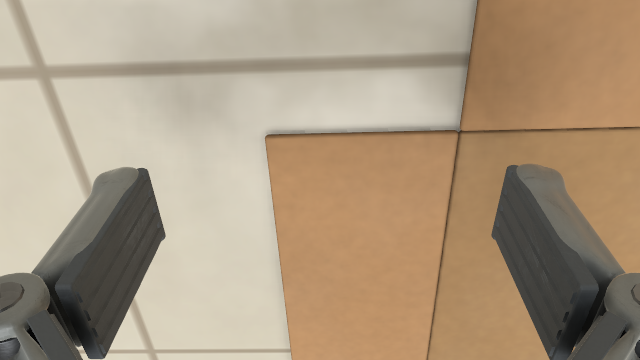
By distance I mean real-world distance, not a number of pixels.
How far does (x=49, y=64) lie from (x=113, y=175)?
2.36 inches

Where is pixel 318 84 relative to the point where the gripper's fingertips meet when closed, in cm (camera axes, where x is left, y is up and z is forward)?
(0.2, 3.8, 2.3)

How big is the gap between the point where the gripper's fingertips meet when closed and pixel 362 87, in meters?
0.045

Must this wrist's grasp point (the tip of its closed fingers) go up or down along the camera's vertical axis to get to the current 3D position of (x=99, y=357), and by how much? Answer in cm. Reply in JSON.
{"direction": "down", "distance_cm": 3.4}

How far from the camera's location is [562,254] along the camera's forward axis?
9.9 centimetres

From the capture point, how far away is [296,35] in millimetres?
150

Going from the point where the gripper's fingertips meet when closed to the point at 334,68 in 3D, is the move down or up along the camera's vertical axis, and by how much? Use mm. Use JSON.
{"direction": "up", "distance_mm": 42}

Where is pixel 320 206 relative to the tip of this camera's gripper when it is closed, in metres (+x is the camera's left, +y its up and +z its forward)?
(0.001, -0.004, 0.048)

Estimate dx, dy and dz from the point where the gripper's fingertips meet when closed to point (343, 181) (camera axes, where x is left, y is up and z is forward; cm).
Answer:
(-0.7, 0.5, 4.1)

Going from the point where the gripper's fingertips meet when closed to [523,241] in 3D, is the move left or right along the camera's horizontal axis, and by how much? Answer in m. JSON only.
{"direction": "right", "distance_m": 0.048}

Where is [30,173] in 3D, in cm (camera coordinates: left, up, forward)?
(11.1, 0.2, 18.3)

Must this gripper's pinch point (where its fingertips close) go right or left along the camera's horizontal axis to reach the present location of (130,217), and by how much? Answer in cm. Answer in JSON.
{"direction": "left", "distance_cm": 4.9}

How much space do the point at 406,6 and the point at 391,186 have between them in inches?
2.54

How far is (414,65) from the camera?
15.5cm

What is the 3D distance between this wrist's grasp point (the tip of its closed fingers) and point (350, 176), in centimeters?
4.2

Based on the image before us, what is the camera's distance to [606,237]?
19.0cm

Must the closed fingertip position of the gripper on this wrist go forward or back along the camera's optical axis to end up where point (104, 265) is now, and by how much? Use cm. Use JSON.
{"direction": "back", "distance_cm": 3.0}

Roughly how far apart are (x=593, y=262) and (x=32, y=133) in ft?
0.588

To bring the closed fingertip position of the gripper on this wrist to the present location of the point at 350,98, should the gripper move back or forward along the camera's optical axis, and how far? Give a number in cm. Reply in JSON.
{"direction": "forward", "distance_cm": 2.5}

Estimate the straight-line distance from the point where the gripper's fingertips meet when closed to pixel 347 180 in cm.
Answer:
4.2
